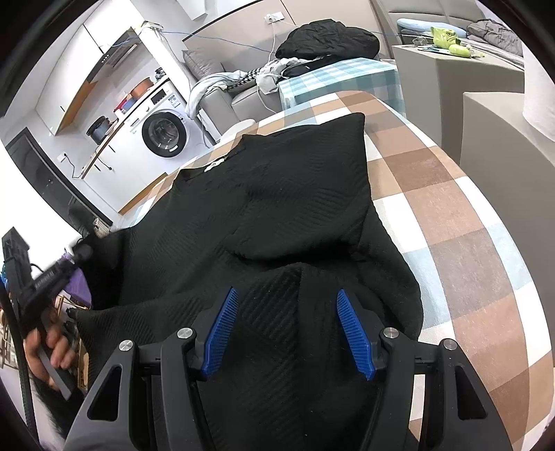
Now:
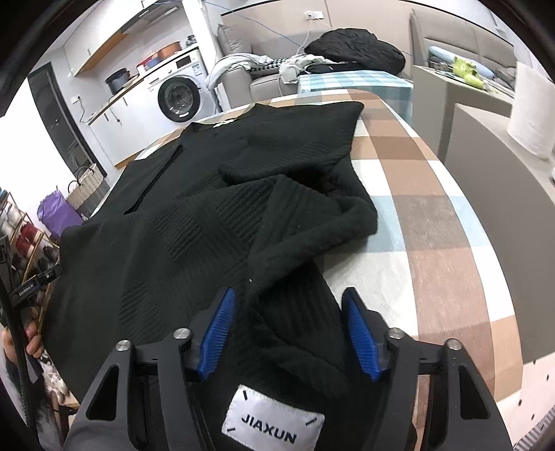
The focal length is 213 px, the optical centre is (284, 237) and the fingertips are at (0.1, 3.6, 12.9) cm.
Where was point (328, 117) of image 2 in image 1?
[332, 144]
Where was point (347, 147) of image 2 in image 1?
[367, 190]
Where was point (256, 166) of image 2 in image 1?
[268, 236]
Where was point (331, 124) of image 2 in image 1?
[338, 156]
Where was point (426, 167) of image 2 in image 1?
[455, 190]
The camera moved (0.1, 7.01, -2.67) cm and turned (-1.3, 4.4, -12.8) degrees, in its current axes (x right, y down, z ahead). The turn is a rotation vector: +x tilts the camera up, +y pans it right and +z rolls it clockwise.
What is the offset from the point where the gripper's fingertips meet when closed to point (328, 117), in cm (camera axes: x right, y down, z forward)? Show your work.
Same point in image 1: (332, 144)
Lens distortion: too large to triangulate
Depth by eye ≈ 26.9 cm
Right of the camera ≈ 6.4 cm
Down from the camera ≈ -17.5 cm
From the fingertips = (right, down, depth) − fingertips = (6.4, -17.5, 26.9) − (0.1, 3.6, 12.9) = (6.3, -21.1, 14.0) cm
Is that point where the fingertips would close? no
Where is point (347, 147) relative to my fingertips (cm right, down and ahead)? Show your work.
Same point in image 1: (367, 190)
Lens distortion: too large to triangulate
Depth by eye ≈ 21.6 cm
Right of the camera ≈ 7.1 cm
Down from the camera ≈ -10.1 cm
From the fingertips = (right, down, depth) − fingertips = (7.1, -10.1, 21.6) − (0.1, 3.6, 12.9) = (7.0, -13.7, 8.7) cm
Is that point where the fingertips would close? no
